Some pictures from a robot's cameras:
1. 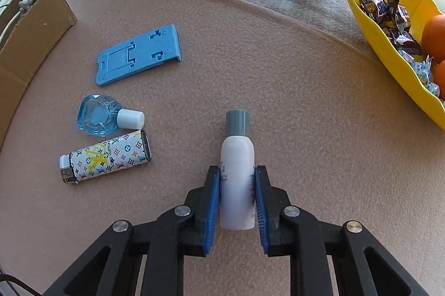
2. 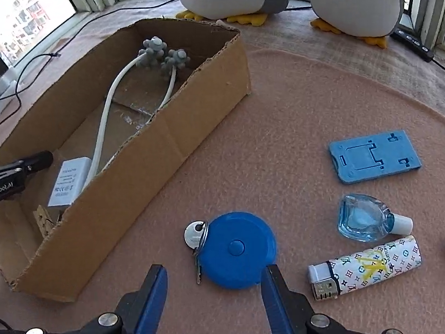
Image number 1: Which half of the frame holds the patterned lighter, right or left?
Left
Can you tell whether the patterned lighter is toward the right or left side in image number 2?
Right
